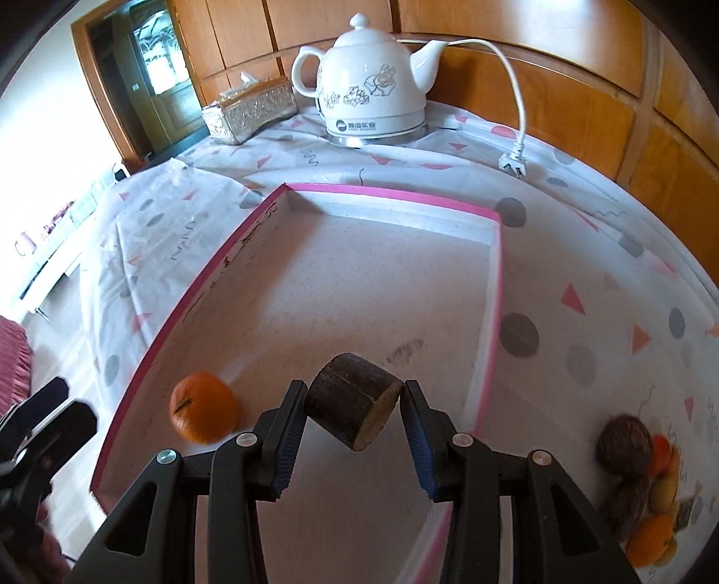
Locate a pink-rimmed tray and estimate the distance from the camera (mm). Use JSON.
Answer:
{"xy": [396, 194], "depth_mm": 199}

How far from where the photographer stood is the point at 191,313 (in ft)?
0.56

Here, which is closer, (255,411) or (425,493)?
(425,493)

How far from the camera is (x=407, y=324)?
6.39 inches

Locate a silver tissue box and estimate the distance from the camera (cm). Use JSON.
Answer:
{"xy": [250, 115], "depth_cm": 39.9}

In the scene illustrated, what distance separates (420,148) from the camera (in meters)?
0.30

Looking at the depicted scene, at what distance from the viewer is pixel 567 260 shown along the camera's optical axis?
0.579 ft

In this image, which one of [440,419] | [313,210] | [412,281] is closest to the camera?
[440,419]

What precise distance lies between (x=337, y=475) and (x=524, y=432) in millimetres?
103

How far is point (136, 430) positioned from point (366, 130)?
39.3 cm

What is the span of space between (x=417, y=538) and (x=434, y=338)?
0.11 m

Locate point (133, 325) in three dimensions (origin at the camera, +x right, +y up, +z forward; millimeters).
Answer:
(-204, -12, 197)

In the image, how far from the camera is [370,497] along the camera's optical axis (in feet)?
0.37

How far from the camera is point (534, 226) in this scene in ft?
0.64

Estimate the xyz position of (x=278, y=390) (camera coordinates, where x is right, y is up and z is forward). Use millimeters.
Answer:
(-43, -44, 150)

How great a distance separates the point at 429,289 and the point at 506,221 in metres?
0.11

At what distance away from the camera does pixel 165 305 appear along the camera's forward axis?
0.20 meters

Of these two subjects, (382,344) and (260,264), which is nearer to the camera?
(382,344)

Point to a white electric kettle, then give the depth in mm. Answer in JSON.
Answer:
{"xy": [373, 95], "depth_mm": 254}

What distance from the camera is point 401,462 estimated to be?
120 millimetres
